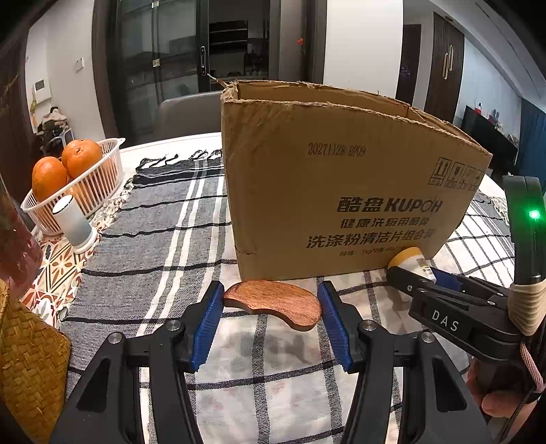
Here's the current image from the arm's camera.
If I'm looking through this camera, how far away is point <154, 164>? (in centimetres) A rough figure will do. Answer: 37 centimeters.
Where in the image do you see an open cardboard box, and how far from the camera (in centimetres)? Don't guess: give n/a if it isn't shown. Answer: <341, 178>, 11 centimeters
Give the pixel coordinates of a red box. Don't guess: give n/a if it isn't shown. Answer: n/a
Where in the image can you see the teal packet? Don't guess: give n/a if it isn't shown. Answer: n/a
